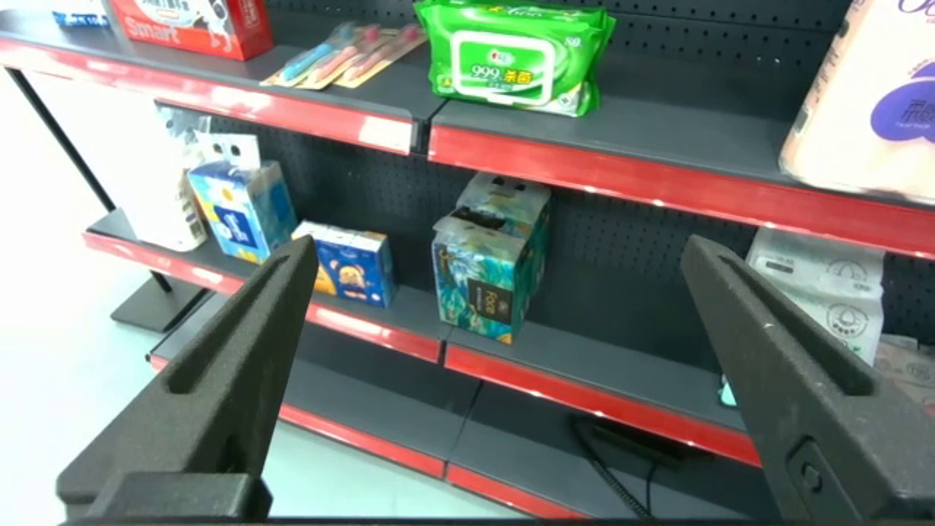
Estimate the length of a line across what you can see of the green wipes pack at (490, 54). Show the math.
True span ~ 18.0 cm
Edges: (431, 50), (595, 63)
Span in pixels = sqrt((595 - 431)**2 + (63 - 50)**2) = 165 px
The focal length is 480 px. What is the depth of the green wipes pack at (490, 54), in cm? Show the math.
Distance from the camera = focal length * true span / span in pixels = 480 * 18.0 / 165 = 52.4 cm
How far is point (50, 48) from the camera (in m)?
0.671
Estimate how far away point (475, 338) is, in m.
0.795
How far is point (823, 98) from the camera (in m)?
0.411
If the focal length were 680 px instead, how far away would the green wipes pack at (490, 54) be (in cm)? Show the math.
Distance from the camera = focal length * true span / span in pixels = 680 * 18.0 / 165 = 74.2 cm
